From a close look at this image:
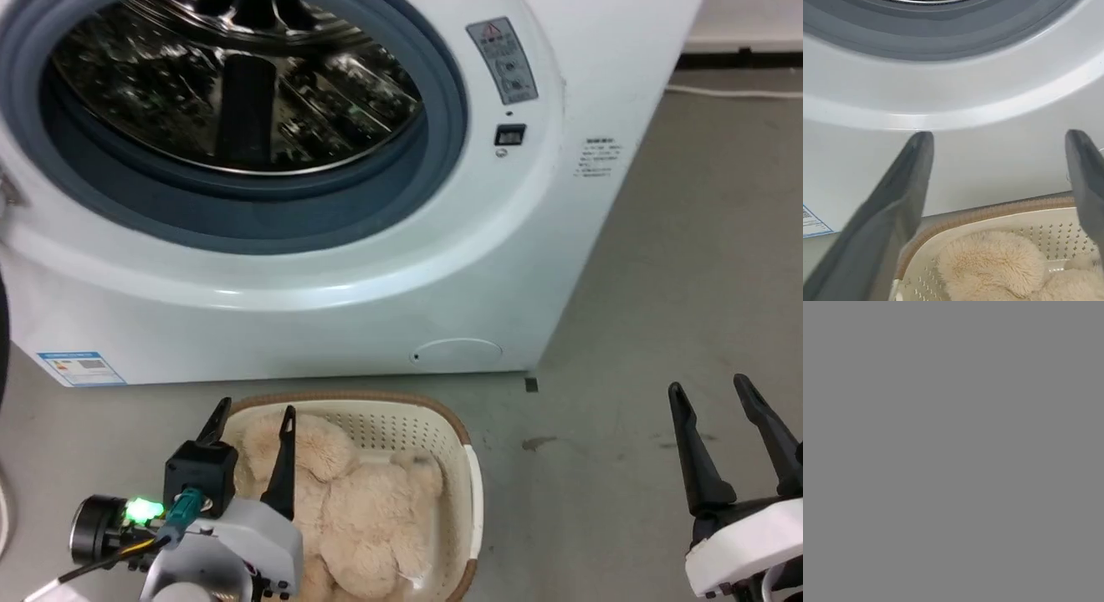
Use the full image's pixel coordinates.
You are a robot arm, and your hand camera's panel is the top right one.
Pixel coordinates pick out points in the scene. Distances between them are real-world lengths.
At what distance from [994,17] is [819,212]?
36.1 cm

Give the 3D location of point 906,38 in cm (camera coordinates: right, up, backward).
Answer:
(-4.3, 10.1, -29.9)

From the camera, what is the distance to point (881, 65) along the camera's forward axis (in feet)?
1.051

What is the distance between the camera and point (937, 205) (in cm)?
51.1

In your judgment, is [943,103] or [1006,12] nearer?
[1006,12]

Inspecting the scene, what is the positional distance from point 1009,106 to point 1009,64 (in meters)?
0.052

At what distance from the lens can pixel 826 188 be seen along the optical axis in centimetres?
44.6

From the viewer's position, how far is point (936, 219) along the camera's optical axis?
54.6 cm

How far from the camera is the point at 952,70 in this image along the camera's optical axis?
0.329m

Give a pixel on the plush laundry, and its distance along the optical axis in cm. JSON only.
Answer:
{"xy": [1014, 298], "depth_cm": 37.6}

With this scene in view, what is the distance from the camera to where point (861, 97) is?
0.350 m

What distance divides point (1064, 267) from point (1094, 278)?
10.7 centimetres

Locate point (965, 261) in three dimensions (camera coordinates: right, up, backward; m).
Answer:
(0.015, -0.128, -0.398)

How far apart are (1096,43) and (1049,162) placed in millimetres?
185

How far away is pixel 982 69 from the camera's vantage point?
0.328 meters

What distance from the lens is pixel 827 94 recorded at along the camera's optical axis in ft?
1.124
